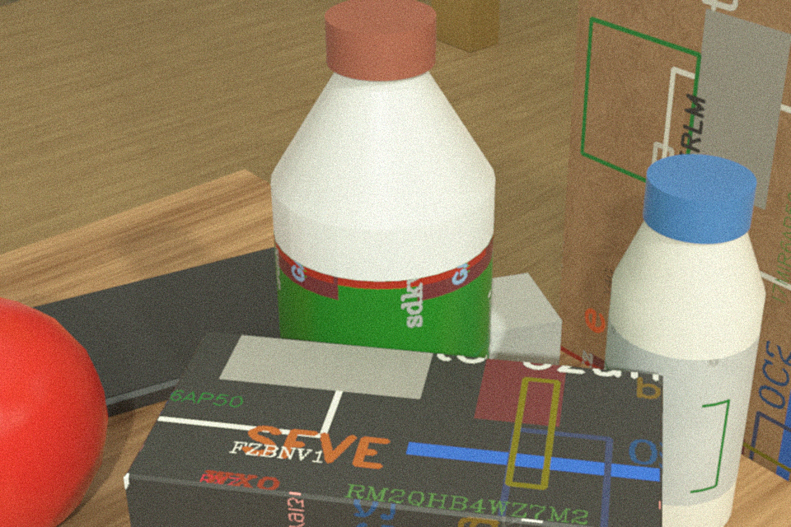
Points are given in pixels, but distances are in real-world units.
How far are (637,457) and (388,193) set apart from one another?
9.4 centimetres

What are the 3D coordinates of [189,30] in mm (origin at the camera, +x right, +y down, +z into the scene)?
(-513, -579, 3204)

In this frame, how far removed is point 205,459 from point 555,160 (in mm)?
2268

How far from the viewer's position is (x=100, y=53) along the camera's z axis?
3.076m

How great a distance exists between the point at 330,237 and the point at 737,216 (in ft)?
0.363

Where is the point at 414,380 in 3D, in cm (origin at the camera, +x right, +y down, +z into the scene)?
(0.5, 3.1, 34.1)

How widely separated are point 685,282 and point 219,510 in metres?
0.142

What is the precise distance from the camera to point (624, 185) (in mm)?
784

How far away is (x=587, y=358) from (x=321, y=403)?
1.815 ft

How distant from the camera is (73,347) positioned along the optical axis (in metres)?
0.387

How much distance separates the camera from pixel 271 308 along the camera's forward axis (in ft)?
1.648

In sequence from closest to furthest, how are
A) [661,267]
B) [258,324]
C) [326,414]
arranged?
[326,414]
[661,267]
[258,324]

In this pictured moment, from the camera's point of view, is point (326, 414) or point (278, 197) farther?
point (278, 197)

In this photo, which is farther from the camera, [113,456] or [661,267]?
[113,456]

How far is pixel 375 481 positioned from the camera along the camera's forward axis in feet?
1.002

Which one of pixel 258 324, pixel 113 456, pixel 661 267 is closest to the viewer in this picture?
pixel 661 267

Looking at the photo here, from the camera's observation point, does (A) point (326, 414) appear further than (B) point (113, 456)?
No

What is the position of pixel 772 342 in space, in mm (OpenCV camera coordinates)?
(215, 45, 736)

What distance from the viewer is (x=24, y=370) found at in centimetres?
36.5

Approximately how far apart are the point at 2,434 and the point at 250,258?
7.61 inches

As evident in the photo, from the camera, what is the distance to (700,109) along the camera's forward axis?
71.9cm

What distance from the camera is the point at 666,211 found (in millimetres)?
353

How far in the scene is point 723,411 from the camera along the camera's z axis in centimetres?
37.5
